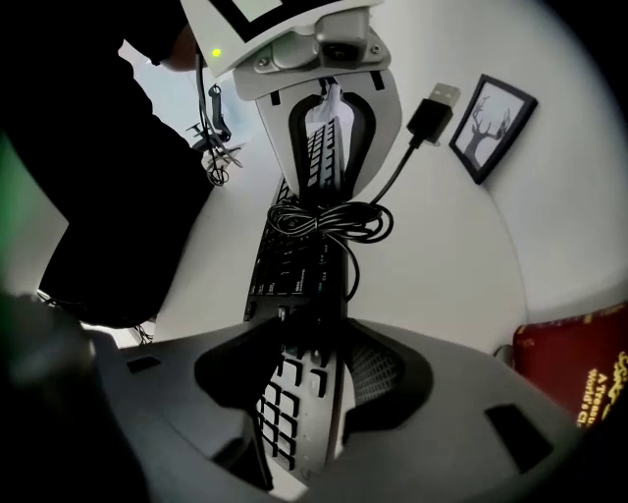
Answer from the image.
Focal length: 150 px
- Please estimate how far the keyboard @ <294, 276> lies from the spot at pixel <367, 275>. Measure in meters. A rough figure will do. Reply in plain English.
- I'd say 0.09 meters.
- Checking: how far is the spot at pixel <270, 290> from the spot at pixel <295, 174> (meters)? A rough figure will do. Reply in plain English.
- About 0.10 meters apart.
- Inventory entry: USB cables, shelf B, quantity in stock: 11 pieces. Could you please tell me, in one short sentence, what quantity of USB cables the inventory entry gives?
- The entry gives a quantity of 11 pieces.
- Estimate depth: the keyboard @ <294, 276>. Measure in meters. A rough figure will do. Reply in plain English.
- Its depth is about 0.11 meters.
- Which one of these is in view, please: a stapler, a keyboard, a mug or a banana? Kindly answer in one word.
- Keyboard
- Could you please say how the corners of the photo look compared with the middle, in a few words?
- Darker than the middle
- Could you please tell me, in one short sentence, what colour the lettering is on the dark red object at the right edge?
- The lettering is yellow.
